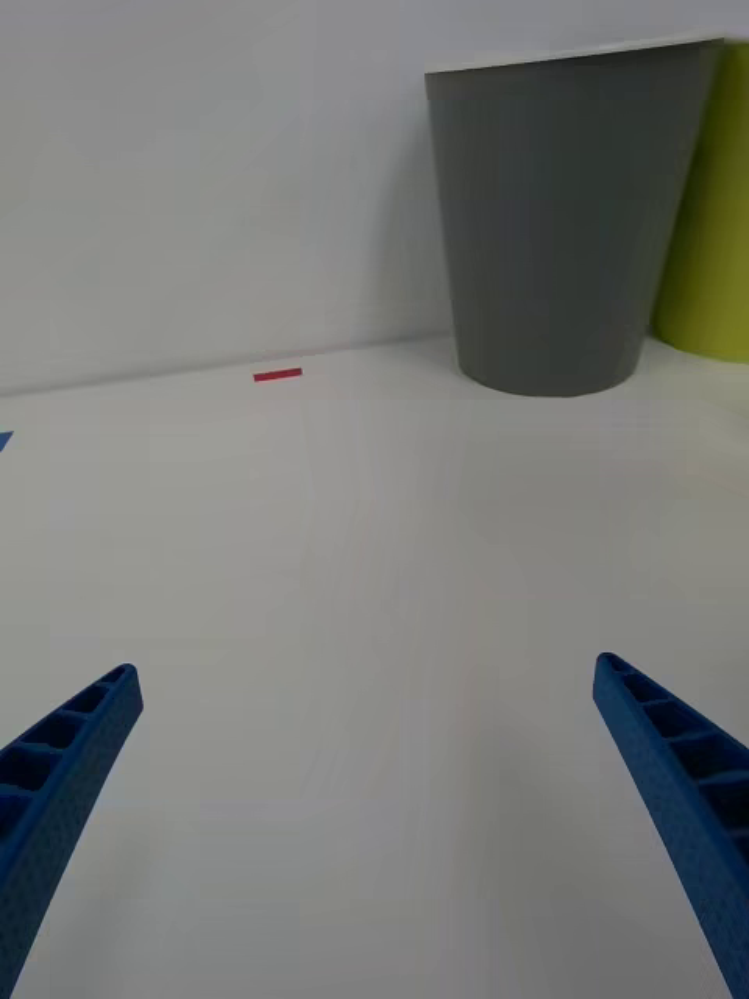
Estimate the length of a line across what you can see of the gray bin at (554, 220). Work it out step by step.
Physical size ≈ 23.9 cm
Edges: (573, 52), (611, 387)
Size in the image = sqrt((611 - 573)^2 + (387 - 52)^2) = 337 px
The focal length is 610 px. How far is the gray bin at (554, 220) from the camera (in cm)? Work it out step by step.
Depth = focal length * physical size / size in the image = 610 * 23.9 / 337 = 43.3 cm
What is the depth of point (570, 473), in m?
0.409
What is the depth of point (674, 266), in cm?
54.3
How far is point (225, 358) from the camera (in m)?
0.614
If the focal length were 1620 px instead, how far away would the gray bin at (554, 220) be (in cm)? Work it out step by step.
Depth = focal length * physical size / size in the image = 1620 * 23.9 / 337 = 114.9 cm
